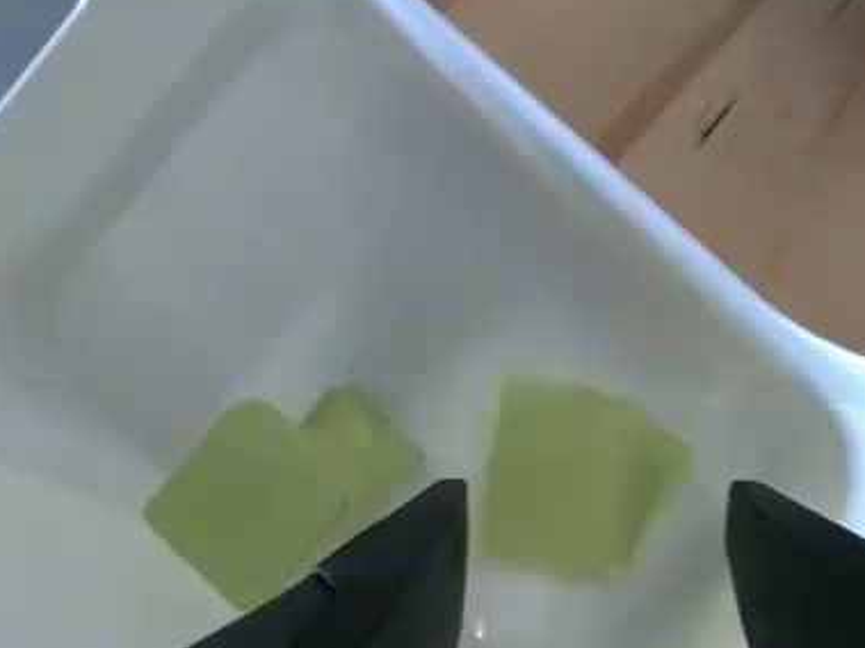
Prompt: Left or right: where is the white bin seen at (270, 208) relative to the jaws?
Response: Left.

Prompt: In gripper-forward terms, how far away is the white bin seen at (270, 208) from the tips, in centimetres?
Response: 10.1 cm.

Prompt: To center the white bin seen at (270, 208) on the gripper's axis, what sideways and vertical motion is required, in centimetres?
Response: 8.2 cm left, 3.4 cm up.

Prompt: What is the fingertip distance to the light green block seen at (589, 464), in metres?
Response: 0.055 m.

